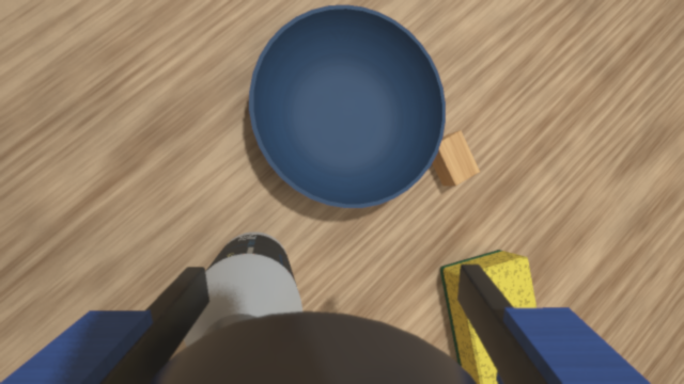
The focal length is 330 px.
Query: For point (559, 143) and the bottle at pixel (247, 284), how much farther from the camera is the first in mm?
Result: 186
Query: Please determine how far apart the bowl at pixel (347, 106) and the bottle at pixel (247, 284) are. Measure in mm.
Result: 181
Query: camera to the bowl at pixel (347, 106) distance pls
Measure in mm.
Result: 278
